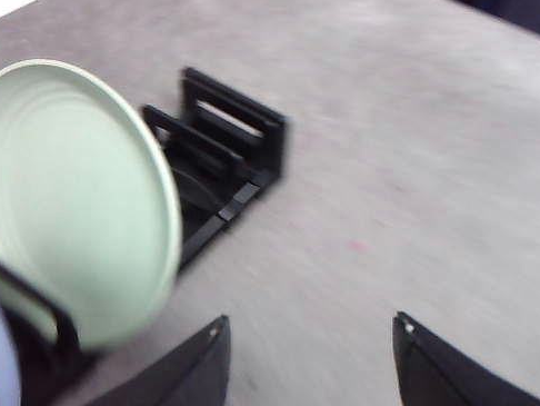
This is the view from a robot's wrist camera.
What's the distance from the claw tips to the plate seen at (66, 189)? That's about 281 millimeters.
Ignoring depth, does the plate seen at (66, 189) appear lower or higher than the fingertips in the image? In the image, the plate seen at (66, 189) appears higher than the fingertips.
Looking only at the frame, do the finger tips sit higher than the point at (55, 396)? Yes.
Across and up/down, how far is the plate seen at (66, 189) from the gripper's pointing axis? Move 170 millimeters left and 25 millimeters down.
